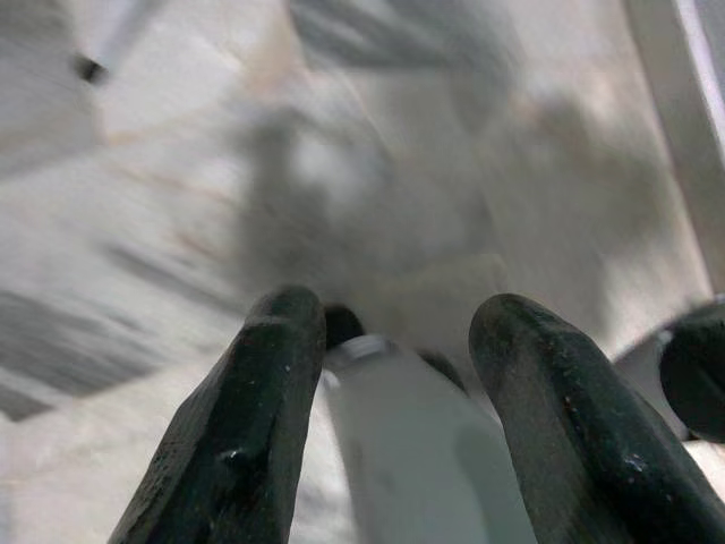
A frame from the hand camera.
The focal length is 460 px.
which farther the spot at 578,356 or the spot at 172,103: spot at 172,103
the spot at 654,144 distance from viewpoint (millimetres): 655
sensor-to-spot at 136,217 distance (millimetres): 596
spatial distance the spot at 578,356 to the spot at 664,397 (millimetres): 314
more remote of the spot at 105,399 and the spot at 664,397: spot at 105,399
